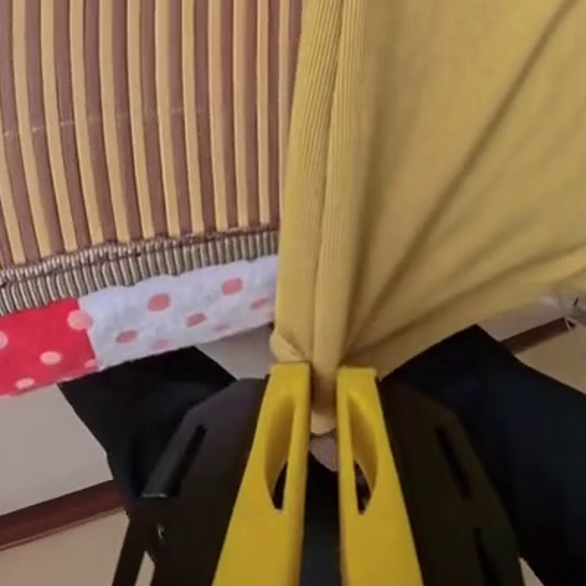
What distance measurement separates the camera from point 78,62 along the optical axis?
0.15 meters

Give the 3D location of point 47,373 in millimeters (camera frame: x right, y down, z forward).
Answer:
(-138, 39, 207)

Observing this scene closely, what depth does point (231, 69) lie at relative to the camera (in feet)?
0.57

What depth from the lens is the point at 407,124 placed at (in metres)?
0.13

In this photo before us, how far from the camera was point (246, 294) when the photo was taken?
0.24 m

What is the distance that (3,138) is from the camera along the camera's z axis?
14.6 cm

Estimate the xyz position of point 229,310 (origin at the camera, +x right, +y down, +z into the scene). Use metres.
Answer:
(-0.037, 0.010, 0.244)

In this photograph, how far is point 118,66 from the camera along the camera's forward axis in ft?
0.50

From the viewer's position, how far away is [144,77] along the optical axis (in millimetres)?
160

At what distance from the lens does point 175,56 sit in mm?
160

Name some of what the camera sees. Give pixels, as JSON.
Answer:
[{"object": "striped bed mat", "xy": [30, 25]}, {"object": "yellow long sleeve", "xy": [485, 25]}]
